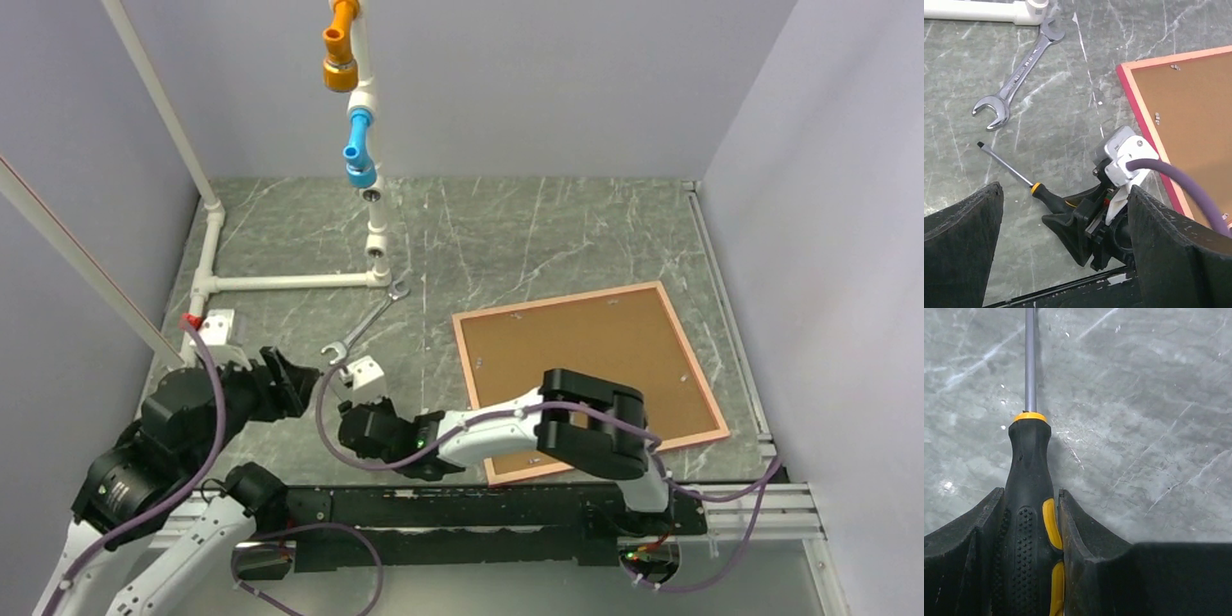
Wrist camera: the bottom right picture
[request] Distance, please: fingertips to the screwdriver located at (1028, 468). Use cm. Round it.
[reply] Close to 3 centimetres.
